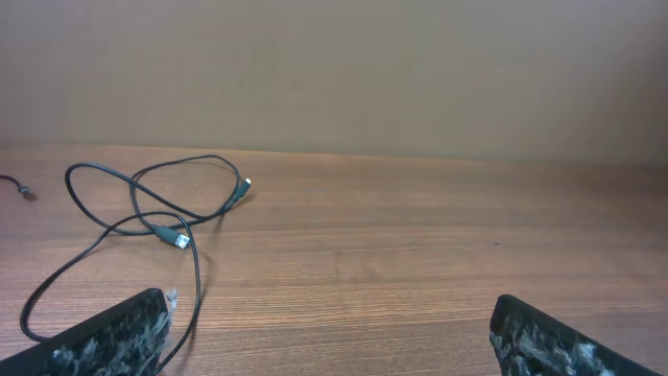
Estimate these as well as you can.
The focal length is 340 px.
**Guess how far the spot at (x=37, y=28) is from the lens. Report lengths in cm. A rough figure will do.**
That's 48 centimetres.

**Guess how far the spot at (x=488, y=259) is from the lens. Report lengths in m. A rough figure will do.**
0.41 metres from the camera.

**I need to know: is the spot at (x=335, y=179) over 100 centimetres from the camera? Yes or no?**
no

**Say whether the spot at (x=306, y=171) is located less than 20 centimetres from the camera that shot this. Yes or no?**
no

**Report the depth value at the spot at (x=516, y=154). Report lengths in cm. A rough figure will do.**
The depth is 71 centimetres.

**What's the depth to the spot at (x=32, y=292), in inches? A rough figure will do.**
The spot at (x=32, y=292) sits about 12 inches away.

